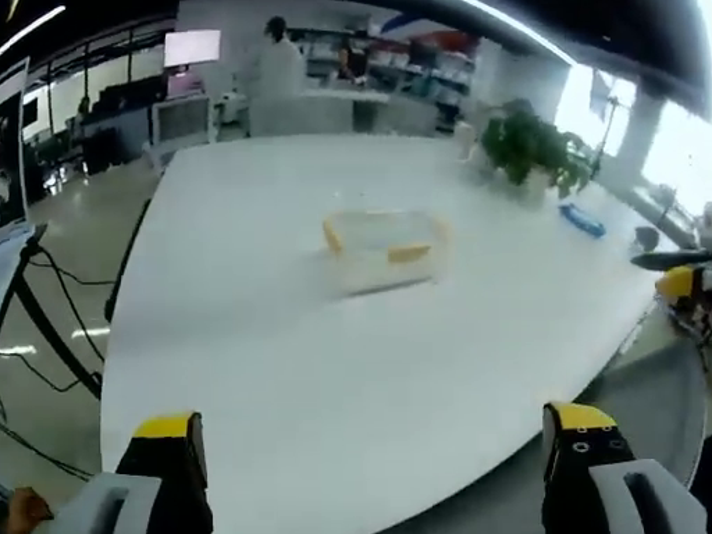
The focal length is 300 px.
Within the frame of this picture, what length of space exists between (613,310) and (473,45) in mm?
6039

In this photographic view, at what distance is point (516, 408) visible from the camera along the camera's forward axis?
11.26 inches

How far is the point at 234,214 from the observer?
56.4 cm

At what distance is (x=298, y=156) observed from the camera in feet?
2.888

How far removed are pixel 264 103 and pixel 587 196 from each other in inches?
60.34

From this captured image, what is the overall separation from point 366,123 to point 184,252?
354.2 centimetres

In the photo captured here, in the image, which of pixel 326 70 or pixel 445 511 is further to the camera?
pixel 326 70

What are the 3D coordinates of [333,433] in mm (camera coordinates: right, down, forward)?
(-25, 163, 258)

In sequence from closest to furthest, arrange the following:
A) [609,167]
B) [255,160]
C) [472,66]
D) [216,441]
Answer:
[216,441] < [255,160] < [609,167] < [472,66]

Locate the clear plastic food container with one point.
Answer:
(387, 248)

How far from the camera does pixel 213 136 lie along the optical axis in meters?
1.787

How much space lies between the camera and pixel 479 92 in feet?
15.836

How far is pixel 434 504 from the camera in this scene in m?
0.202

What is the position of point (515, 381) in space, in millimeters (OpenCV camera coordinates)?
(202, 146, 316)

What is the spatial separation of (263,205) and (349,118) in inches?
31.46

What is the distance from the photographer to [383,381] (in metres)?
0.311

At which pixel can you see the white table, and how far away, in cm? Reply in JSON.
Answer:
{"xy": [338, 401], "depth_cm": 28.7}

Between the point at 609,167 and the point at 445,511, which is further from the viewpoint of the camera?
the point at 609,167

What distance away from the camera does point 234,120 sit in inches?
124.80
